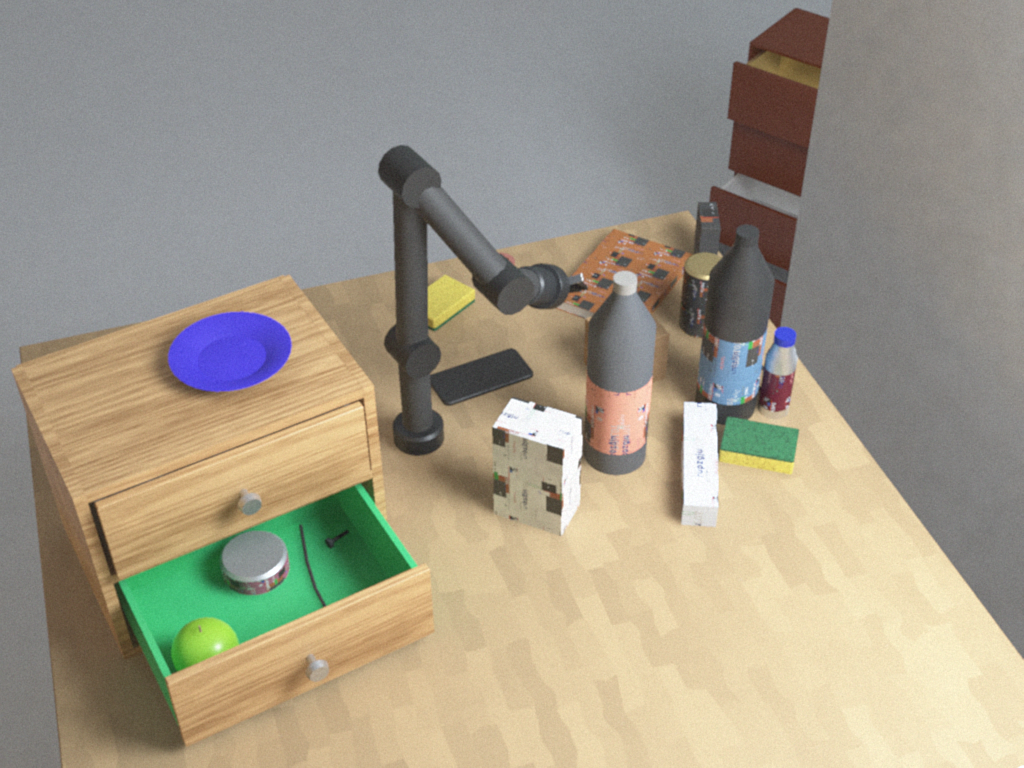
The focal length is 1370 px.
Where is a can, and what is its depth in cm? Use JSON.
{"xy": [254, 563], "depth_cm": 172.6}
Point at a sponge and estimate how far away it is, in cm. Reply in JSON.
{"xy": [759, 445], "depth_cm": 190.8}
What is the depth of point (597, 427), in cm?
186.1
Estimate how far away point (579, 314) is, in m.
2.166
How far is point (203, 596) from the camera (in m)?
1.732
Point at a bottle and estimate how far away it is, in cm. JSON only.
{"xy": [778, 375], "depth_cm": 193.3}
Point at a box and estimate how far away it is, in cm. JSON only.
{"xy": [699, 465], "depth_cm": 186.4}
